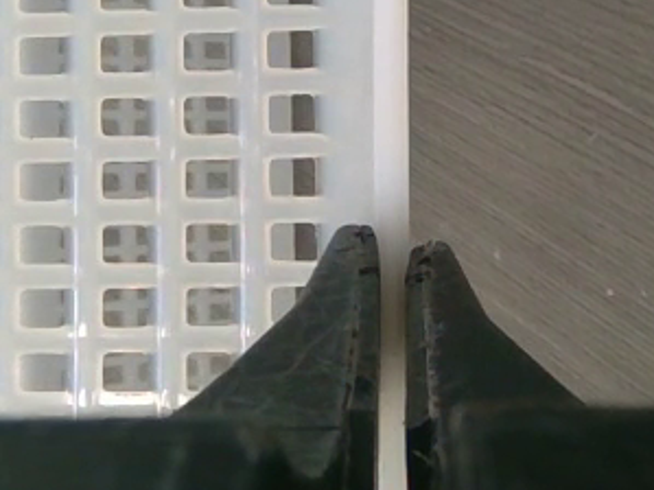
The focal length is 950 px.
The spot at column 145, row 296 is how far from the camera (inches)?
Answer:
6.5 inches.
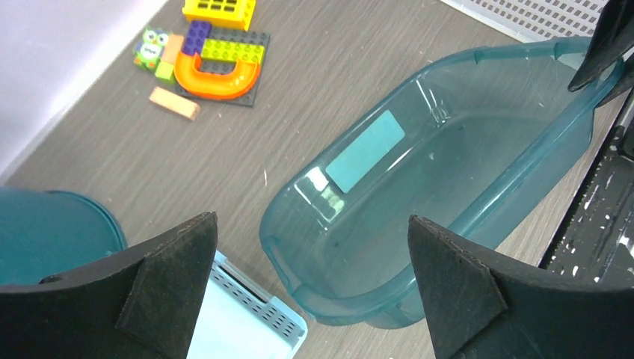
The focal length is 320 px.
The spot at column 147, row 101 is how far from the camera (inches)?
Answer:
19.9 inches.
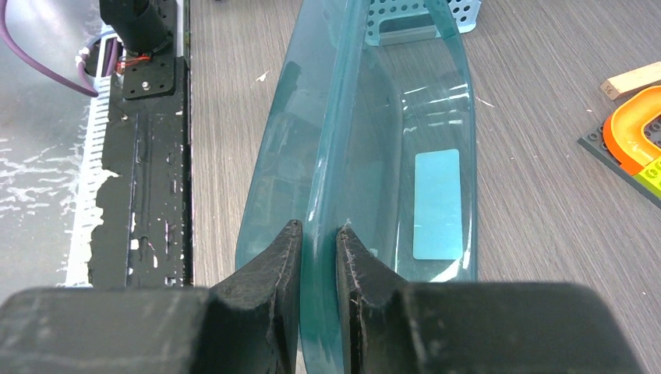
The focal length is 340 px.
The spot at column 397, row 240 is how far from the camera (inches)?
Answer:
13.8 inches.
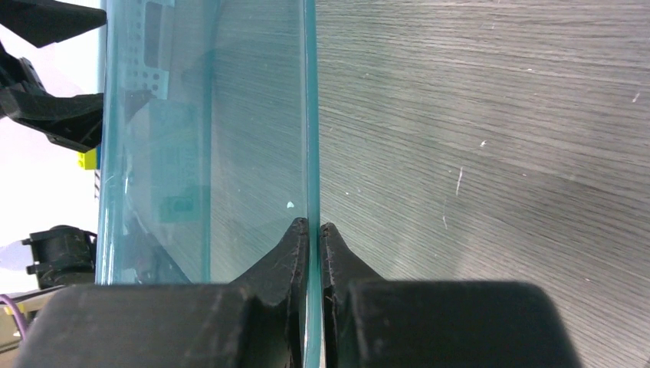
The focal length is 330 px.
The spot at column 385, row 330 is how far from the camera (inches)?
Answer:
1.3 inches.
